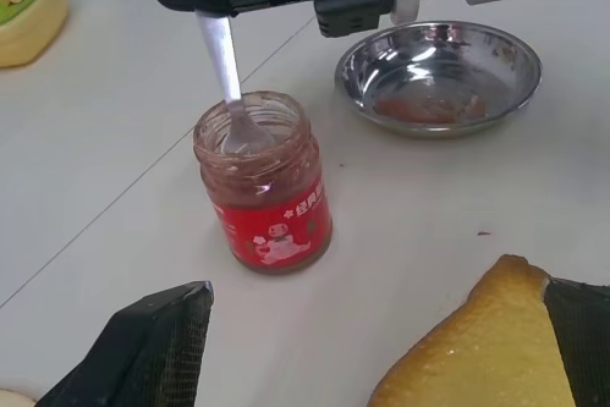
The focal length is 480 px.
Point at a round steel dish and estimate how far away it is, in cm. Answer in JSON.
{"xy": [445, 78], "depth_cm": 35.3}
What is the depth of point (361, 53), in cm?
35.6
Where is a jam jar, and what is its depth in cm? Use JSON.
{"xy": [267, 192], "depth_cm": 21.4}
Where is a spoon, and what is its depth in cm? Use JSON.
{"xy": [245, 137], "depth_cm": 21.4}
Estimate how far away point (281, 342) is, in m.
0.231
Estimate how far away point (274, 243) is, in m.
0.237
